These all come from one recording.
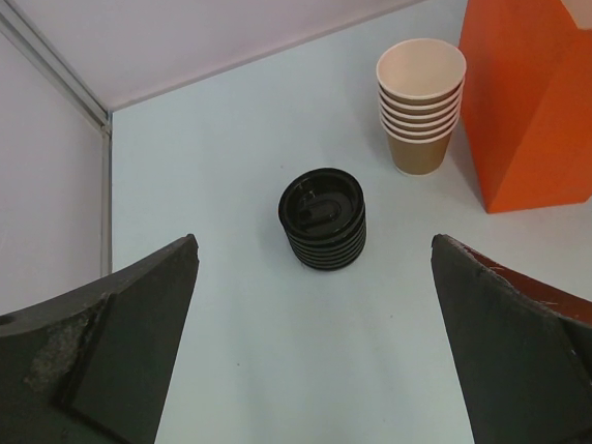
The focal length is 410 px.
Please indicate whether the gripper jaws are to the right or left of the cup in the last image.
Left
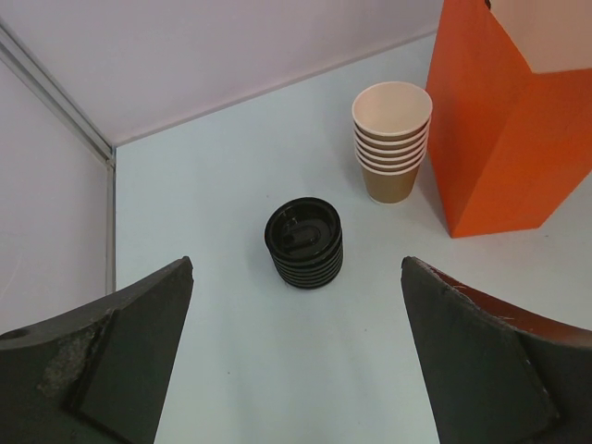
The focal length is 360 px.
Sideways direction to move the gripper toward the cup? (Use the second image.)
Right
